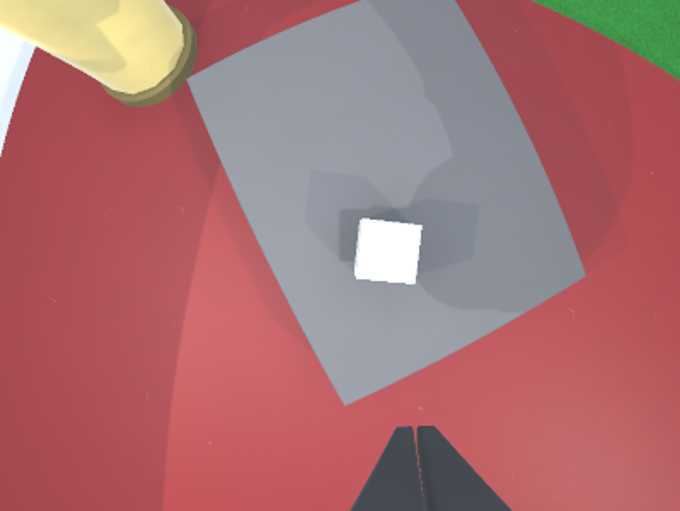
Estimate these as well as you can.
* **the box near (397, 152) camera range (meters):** 0.252
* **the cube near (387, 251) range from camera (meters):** 0.223
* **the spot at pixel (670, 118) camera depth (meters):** 0.309
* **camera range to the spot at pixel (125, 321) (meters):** 0.317
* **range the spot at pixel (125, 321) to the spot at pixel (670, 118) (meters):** 0.553
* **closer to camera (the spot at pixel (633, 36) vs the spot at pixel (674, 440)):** spot at pixel (674, 440)
